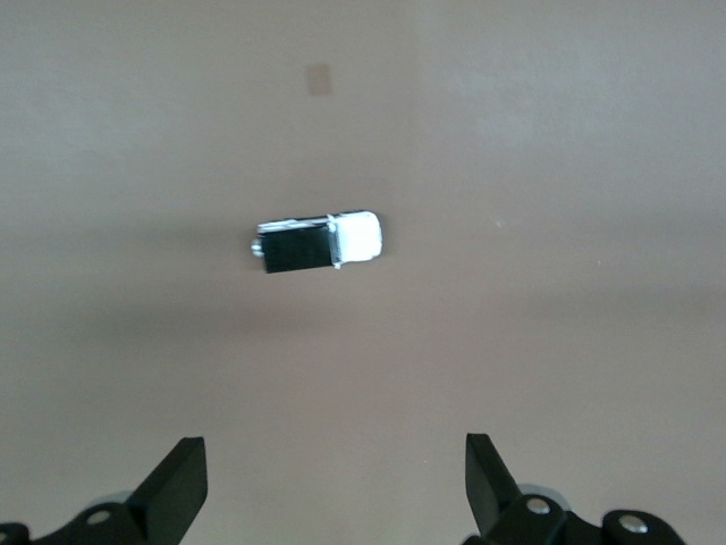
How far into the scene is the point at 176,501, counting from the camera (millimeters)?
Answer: 127 mm
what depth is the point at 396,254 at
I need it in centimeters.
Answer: 49.3 cm
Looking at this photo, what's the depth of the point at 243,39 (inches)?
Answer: 16.9 in
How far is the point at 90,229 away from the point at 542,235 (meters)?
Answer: 0.498 m
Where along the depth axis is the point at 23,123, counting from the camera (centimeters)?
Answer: 44.4 cm
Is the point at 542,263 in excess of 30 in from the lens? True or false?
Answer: false
